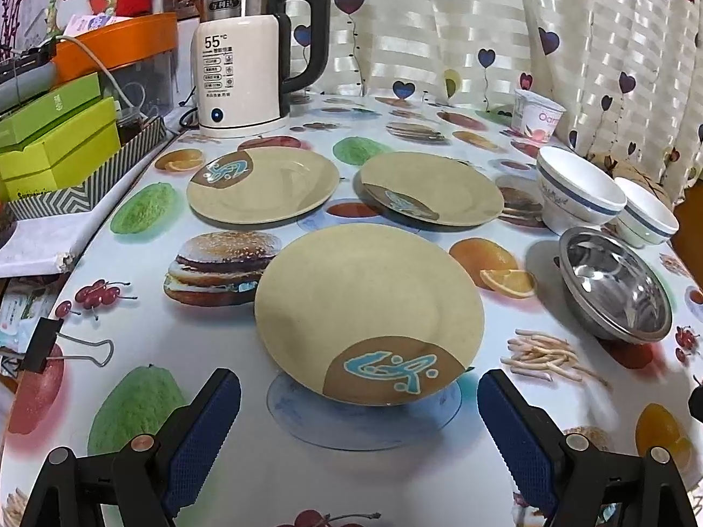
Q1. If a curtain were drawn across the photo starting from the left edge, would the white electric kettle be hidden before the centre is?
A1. yes

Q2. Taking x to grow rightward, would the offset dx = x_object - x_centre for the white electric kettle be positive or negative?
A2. negative

